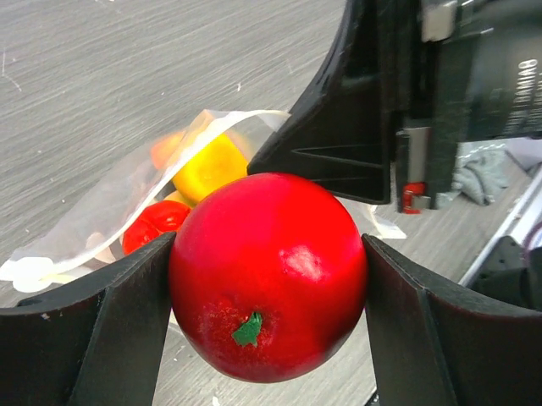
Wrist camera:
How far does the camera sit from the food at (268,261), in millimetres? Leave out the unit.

101

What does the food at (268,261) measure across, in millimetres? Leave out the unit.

70

